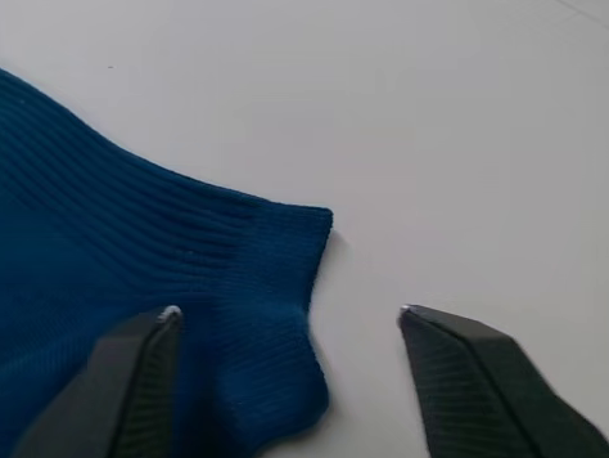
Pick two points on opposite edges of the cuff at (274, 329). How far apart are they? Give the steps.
Real size ~ 2.3 cm
Endpoints: (216, 329), (309, 330)
Size in the image = sqrt((309 - 216)**2 + (330 - 329)**2) = 93 px
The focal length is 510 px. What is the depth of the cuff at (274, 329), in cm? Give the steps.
Depth = focal length * real size / size in the image = 510 * 2.3 / 93 = 12.6 cm
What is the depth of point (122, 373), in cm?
7.1
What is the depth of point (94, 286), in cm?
13.1
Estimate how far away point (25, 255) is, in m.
0.137
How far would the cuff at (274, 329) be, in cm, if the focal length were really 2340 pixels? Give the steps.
Depth = focal length * real size / size in the image = 2340 * 2.3 / 93 = 57.9 cm
